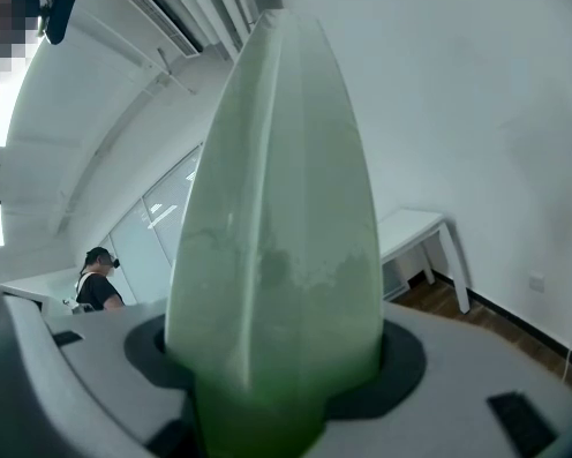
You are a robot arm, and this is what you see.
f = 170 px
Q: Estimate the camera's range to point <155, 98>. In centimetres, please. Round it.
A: Close to 167 centimetres.
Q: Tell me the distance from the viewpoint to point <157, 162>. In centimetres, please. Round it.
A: Somewhere near 175 centimetres.
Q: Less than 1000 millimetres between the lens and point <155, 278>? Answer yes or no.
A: no
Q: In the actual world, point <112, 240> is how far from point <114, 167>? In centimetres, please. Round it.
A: They're about 116 centimetres apart.
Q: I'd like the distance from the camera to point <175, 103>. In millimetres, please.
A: Estimated at 1642 millimetres.
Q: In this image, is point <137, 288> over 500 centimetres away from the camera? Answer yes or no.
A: no
